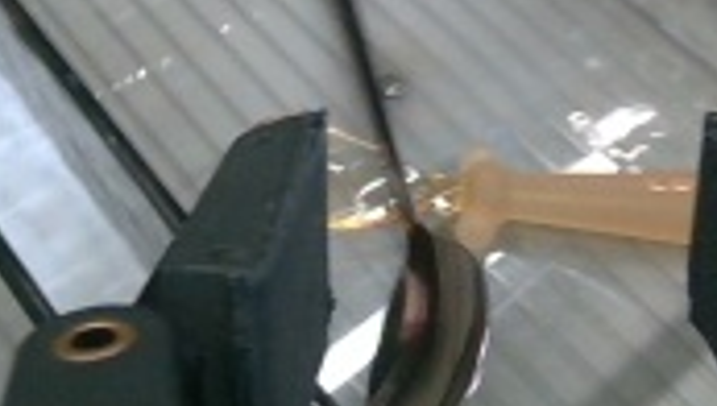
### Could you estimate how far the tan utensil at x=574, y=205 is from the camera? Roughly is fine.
The tan utensil at x=574, y=205 lies at roughly 21 centimeters from the camera.

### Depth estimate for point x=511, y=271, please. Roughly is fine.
Point x=511, y=271 lies at roughly 21 centimeters from the camera.

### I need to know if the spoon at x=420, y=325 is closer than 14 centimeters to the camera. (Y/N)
N

